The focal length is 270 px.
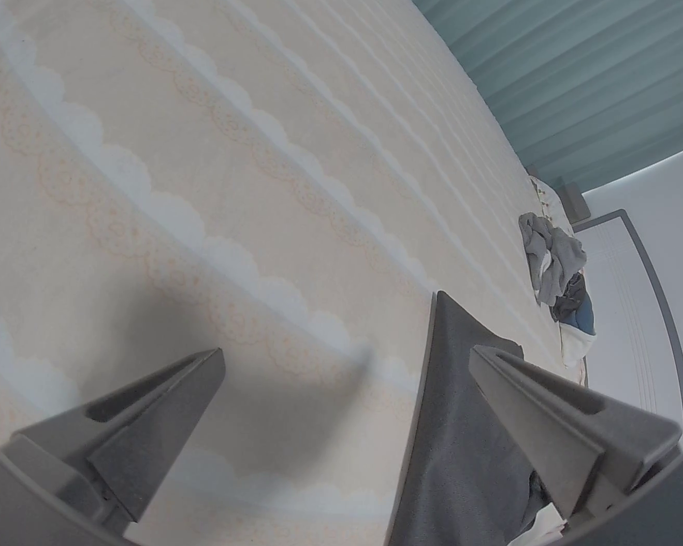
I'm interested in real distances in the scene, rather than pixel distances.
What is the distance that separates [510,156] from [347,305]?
1.015 m

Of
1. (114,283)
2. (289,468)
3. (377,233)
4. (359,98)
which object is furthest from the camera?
(359,98)

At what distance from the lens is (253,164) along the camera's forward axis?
126 mm

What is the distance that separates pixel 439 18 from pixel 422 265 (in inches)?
58.61

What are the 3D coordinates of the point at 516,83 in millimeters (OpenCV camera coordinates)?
(943, -972, 1037)

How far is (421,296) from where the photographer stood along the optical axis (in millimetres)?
199

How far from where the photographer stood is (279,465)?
10.4cm

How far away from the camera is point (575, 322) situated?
0.607 m

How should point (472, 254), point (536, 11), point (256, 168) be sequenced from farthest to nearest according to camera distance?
point (536, 11)
point (472, 254)
point (256, 168)

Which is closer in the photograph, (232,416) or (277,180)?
(232,416)

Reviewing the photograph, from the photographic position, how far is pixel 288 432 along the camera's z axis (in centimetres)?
11.1

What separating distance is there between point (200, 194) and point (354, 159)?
0.115 meters

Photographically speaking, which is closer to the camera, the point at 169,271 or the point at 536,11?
the point at 169,271

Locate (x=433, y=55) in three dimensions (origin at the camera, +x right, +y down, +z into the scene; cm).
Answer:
(22.5, -51.9, 49.8)

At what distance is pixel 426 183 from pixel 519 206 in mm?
530

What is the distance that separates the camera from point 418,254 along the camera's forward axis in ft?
0.684

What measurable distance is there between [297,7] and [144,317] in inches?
11.11

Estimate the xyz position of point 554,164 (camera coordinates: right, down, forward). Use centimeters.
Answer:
(134.9, -62.9, 130.7)

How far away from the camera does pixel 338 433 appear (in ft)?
0.417

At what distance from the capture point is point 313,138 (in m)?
0.158

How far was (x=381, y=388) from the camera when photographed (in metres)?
0.152

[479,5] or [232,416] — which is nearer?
[232,416]
